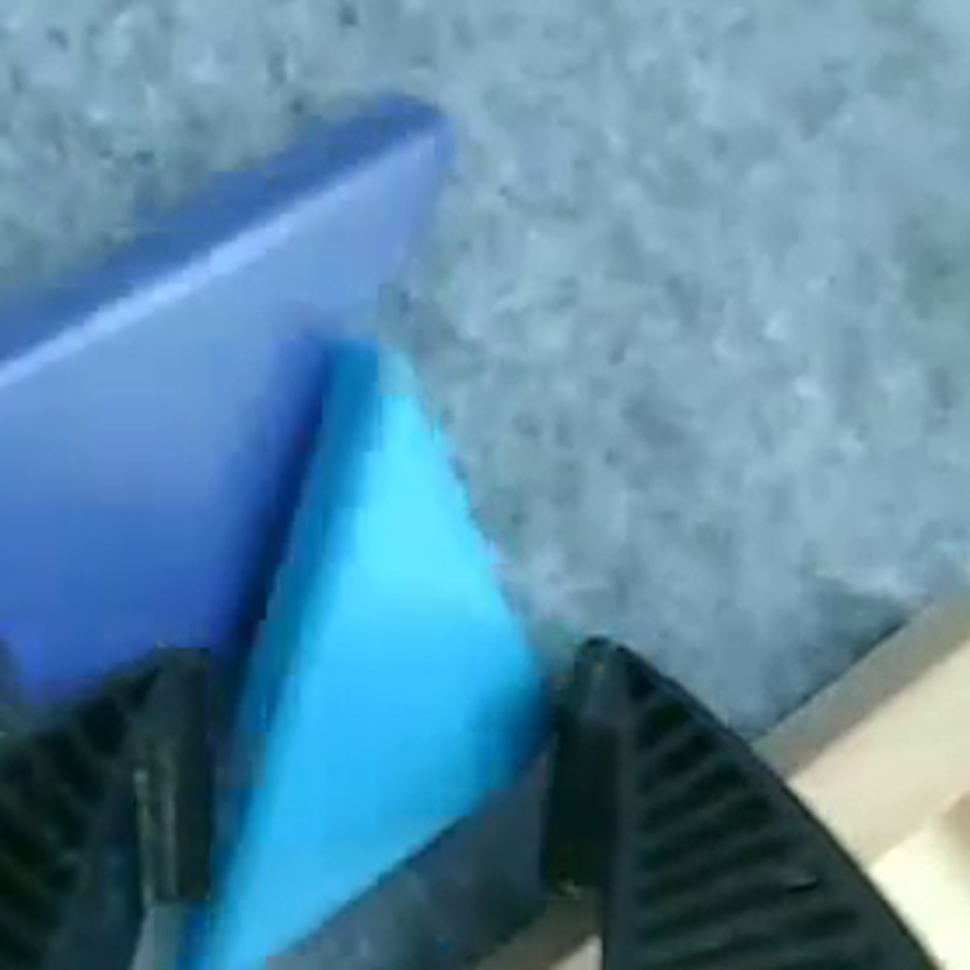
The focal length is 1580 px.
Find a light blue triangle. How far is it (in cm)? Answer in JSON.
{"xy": [351, 646], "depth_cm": 11.2}
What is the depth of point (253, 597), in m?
0.119
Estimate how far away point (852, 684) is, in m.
0.121
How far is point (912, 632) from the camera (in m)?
0.122
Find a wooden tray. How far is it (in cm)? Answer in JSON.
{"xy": [968, 674], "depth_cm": 11.5}
